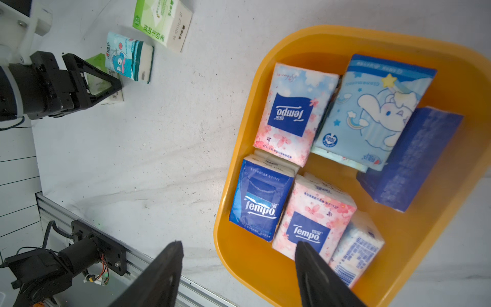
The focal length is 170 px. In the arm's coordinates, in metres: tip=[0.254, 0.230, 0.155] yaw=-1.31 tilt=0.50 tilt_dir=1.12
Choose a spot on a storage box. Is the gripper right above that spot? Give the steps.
Storage box: pixel (239, 252)
Going straight down, the gripper lands at: (272, 197)
Gap right in the image ~ -0.042 m
Gap up in the image ~ -0.080 m
Image right, in the arm's axes = (cos(yaw), sin(yaw)) = (cos(-1.31), sin(-1.31)) = (0.258, -0.966)
Image up, in the arm's axes = (-sin(yaw), cos(yaw)) = (0.966, 0.258)
Move = gap right * image right + gap up * image up = -0.042 * (0.258, -0.966) + (-0.080) * (0.966, 0.258) = (-0.088, 0.020) m
Goal = tip + move = (0.254, 0.230) + (-0.088, 0.020) = (0.166, 0.250) m
Distance to move = sqrt((-0.088)**2 + 0.020**2) = 0.090 m
Lined up (within 0.02 m)? 0.090 >= 0.02, so no
